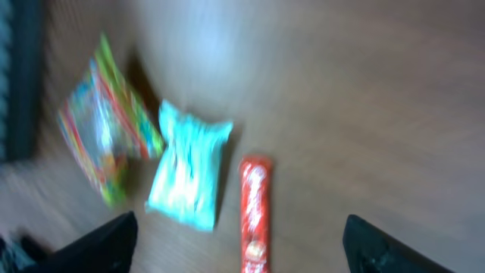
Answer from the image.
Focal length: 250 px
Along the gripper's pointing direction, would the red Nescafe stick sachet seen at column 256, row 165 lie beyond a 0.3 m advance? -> no
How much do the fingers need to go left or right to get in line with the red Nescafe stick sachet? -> 0.016 m right
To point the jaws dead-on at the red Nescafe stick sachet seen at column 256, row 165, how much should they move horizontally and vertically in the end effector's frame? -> 0.016 m right, 0.060 m down
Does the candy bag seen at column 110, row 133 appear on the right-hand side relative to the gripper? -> no
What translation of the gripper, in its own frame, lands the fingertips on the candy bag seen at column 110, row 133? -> 0.142 m left, 0.037 m down, 0.170 m forward
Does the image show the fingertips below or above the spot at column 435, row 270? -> above
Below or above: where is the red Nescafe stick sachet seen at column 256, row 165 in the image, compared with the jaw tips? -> above
